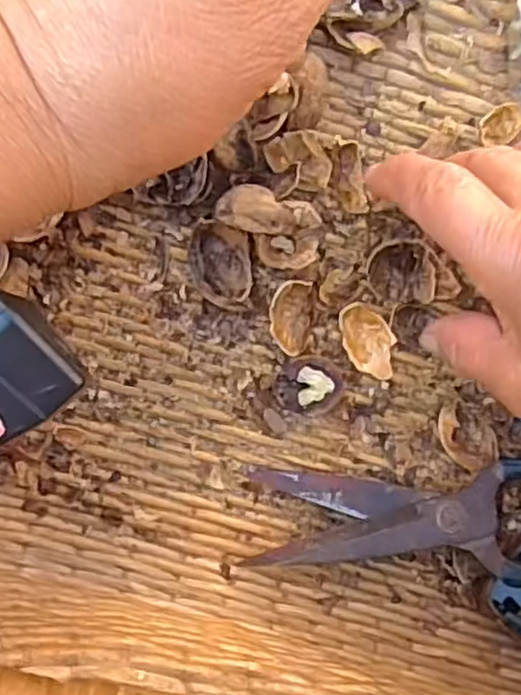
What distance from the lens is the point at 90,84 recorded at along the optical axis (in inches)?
5.15

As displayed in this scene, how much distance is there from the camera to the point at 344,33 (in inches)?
11.01

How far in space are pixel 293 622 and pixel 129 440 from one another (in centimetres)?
10.2

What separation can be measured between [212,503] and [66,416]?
0.072 meters

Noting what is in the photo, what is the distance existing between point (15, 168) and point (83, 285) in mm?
155

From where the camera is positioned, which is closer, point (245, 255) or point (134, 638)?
point (134, 638)

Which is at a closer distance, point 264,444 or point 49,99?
point 49,99

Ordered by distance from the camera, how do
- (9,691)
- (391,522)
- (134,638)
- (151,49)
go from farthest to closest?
(391,522) → (134,638) → (9,691) → (151,49)

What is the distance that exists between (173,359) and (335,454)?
0.268 ft

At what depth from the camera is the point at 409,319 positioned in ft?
0.981

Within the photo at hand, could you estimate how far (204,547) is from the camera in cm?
29.1

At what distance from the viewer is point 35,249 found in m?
0.276

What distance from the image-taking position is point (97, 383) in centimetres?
28.9

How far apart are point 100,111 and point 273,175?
162 millimetres

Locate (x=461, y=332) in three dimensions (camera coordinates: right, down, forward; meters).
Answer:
(0.075, -0.005, 0.250)

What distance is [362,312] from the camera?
0.293 metres

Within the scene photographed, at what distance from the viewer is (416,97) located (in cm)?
29.2

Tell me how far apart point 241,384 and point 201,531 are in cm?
6.5

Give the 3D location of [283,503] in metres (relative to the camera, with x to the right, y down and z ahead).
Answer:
(0.010, 0.068, 0.298)

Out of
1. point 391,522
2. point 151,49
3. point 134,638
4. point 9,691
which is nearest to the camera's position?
point 151,49

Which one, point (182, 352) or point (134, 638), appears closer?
point (134, 638)

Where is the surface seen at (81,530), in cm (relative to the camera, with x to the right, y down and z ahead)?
(-7.3, 7.4, 28.2)

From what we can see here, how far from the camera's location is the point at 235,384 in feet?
0.965
